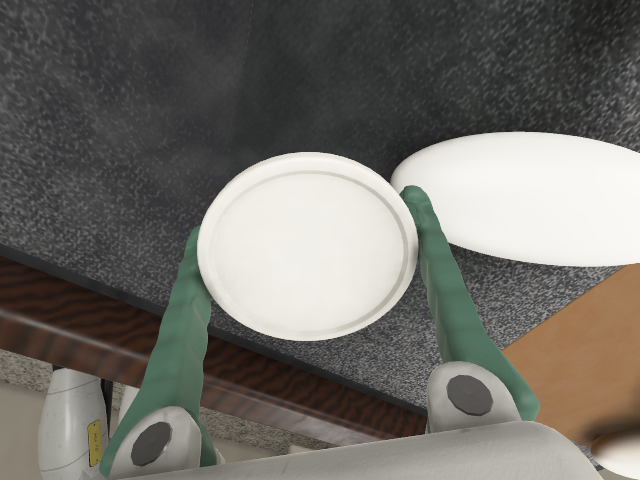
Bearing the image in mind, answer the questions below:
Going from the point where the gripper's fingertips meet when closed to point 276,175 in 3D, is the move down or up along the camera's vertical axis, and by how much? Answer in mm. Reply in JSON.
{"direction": "up", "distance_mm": 18}

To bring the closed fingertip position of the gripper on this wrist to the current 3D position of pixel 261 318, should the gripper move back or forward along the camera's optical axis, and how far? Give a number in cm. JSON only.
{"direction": "back", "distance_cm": 2.7}

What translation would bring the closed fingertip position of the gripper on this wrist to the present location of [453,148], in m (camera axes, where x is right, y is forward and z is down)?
(0.114, 0.045, -0.066)

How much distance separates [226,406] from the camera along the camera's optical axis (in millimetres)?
349

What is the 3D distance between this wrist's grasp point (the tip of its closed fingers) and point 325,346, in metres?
0.262

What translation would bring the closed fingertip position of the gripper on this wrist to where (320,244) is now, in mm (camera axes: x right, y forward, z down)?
(7, -49, 9)

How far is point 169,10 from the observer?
197mm

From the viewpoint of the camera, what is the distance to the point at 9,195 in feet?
0.847

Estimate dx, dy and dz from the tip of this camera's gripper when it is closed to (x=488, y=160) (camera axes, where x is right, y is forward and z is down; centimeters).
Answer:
(13.5, 3.5, -5.3)

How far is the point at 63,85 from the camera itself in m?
0.217

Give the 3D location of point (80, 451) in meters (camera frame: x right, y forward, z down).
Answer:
(-0.540, 0.625, 0.477)

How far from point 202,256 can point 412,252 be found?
0.097 metres

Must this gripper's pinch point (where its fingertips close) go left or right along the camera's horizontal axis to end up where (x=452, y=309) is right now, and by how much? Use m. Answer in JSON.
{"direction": "right", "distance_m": 0.049}

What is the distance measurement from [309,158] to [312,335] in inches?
3.88

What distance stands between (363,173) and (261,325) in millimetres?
97

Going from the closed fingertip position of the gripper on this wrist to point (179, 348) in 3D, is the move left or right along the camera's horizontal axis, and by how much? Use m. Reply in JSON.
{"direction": "left", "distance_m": 0.042}

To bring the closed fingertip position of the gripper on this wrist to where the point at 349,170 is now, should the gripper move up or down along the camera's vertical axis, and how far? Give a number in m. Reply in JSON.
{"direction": "up", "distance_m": 0.020}

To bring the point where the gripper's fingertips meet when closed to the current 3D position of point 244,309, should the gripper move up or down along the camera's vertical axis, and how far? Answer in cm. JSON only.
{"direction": "down", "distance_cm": 4.4}

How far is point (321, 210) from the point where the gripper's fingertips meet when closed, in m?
0.058

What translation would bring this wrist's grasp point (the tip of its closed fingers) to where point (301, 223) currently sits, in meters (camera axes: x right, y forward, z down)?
(-0.001, -0.055, 0.000)
